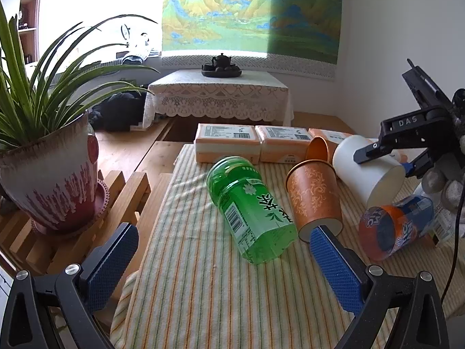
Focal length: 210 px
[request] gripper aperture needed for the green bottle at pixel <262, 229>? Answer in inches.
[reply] 2.1 inches.
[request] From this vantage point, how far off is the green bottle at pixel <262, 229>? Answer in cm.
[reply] 17.4 centimeters.
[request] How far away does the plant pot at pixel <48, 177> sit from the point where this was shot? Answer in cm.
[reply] 16.4 centimeters.
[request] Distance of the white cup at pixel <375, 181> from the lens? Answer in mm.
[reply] 196 millimeters.
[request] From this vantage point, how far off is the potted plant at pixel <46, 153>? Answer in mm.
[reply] 157 millimeters.
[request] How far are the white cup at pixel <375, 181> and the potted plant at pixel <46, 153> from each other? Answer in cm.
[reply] 36.1 centimeters.
